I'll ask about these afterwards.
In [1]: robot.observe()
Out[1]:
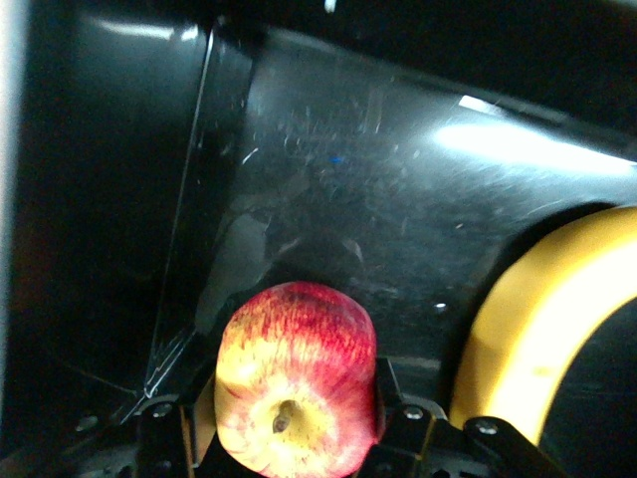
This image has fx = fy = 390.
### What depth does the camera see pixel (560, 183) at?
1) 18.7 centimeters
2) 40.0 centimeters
1) 18.7 centimeters

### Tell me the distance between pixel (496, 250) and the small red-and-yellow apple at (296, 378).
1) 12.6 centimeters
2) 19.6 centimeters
1) 12.6 centimeters

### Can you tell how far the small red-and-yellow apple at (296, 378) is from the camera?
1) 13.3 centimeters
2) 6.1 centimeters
1) 13.3 centimeters

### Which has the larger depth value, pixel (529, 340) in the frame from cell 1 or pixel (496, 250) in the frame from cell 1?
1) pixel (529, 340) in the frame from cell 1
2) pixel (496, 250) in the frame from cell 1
2) pixel (496, 250) in the frame from cell 1

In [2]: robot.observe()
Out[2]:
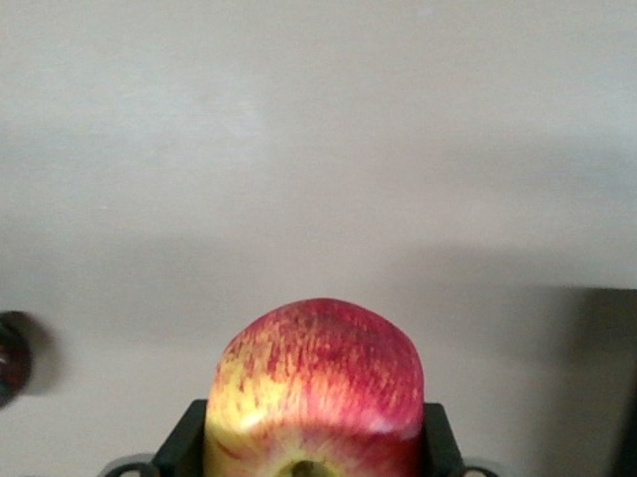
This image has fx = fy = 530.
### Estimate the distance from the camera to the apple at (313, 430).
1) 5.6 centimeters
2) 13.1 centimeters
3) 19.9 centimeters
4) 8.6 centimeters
2) 13.1 centimeters

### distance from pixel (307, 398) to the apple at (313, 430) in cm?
0.8 centimeters.

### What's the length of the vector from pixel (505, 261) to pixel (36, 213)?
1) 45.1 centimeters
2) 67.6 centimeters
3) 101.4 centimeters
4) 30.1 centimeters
4) 30.1 centimeters

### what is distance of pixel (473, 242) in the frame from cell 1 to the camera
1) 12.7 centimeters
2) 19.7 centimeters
2) 19.7 centimeters

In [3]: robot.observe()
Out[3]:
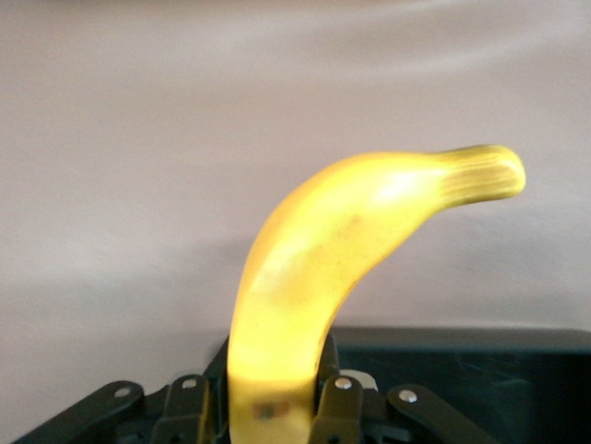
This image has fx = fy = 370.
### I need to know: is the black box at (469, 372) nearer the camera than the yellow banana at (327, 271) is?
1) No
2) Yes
1) No

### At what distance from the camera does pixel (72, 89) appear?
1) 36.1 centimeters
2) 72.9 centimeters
1) 36.1 centimeters

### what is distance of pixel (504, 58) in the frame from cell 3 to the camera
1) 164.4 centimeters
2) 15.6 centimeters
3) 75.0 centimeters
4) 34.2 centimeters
4) 34.2 centimeters

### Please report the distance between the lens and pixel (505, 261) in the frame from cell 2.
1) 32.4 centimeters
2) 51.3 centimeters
1) 32.4 centimeters

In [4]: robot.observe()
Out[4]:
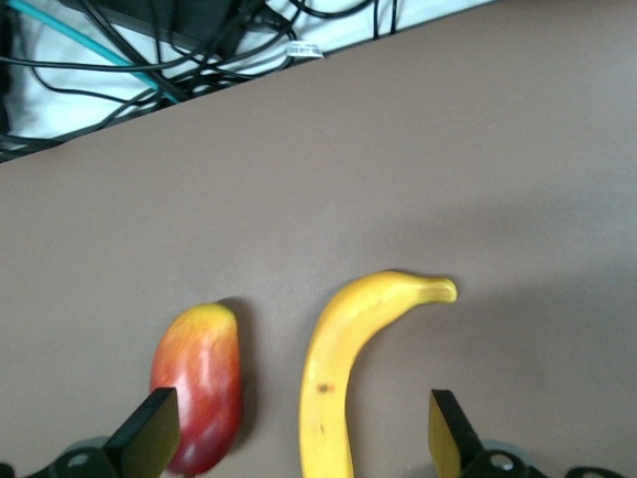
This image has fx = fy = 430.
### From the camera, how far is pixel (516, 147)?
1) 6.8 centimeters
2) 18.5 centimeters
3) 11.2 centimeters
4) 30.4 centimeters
4) 30.4 centimeters

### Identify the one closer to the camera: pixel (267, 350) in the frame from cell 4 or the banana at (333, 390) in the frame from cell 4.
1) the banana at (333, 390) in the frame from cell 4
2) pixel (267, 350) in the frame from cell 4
1) the banana at (333, 390) in the frame from cell 4

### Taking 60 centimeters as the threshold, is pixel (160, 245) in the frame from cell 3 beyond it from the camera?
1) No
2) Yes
1) No

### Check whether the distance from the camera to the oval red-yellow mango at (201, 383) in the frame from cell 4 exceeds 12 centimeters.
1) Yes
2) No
1) Yes

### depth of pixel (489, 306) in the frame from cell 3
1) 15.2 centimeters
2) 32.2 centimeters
2) 32.2 centimeters

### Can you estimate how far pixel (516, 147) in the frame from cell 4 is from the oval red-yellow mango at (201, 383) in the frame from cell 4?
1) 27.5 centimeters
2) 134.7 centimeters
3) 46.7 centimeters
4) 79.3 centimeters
1) 27.5 centimeters

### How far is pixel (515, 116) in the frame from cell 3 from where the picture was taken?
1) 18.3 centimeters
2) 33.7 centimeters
2) 33.7 centimeters

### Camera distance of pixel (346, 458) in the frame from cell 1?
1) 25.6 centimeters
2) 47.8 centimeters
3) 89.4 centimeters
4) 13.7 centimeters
4) 13.7 centimeters

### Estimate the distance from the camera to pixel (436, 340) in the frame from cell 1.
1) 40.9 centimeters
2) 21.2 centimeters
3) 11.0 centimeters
2) 21.2 centimeters

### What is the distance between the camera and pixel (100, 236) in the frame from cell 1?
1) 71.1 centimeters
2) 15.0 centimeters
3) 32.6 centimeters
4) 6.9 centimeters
2) 15.0 centimeters

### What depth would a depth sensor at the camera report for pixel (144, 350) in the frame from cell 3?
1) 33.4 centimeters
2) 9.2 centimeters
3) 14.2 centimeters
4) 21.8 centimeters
1) 33.4 centimeters

